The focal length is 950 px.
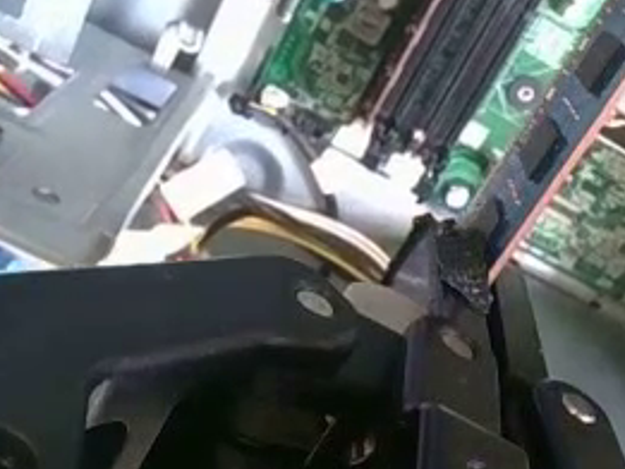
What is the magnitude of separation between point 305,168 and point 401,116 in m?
0.046

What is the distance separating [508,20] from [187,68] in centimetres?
10.9

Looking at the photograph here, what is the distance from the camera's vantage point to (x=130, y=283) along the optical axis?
0.100 metres

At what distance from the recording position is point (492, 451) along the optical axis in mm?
95

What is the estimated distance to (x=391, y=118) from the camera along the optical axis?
0.320m

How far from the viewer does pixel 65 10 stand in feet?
0.927

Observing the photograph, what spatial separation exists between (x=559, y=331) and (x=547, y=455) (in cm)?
22.2

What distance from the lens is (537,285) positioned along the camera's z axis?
350mm

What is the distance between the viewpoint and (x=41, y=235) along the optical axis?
207mm

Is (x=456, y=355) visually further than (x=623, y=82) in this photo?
No

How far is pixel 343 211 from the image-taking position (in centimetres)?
35.4

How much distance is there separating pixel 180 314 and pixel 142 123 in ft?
0.624

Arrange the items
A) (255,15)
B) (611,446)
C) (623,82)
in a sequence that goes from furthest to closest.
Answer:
(255,15), (623,82), (611,446)

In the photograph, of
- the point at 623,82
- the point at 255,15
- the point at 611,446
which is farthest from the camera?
the point at 255,15

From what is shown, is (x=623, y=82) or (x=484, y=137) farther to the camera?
(x=484, y=137)

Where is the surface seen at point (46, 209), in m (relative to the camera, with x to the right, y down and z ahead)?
(-0.057, -0.005, 0.216)

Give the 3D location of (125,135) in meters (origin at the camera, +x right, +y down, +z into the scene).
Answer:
(-0.050, -0.026, 0.270)

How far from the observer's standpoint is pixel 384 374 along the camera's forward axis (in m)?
0.113

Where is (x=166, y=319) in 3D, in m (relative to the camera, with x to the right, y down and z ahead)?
(-0.014, 0.009, 0.096)

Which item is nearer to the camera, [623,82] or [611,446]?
[611,446]

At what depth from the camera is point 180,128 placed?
287 millimetres

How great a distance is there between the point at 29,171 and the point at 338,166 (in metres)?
0.135

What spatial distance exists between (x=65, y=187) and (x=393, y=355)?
0.431ft
